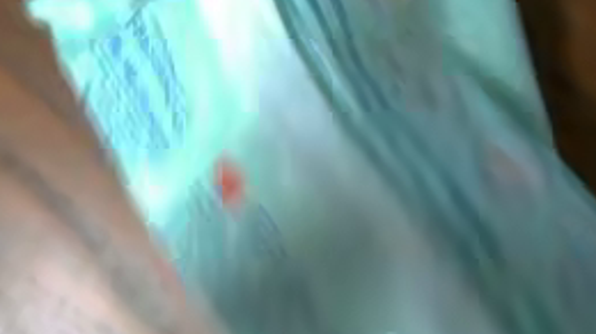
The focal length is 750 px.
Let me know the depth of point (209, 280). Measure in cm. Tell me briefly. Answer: The z-distance from the camera to point (209, 280) is 13.8 cm.
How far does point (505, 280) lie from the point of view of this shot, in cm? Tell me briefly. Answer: From the lens, point (505, 280) is about 12.3 cm away.
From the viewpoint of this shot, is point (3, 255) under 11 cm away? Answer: No.
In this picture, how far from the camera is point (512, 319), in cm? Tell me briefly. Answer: The z-distance from the camera to point (512, 319) is 12.2 cm.
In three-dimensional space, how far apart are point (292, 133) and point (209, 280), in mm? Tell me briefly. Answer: From point (292, 133) to point (209, 280) it is 32 mm.
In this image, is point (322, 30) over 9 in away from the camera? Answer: No.
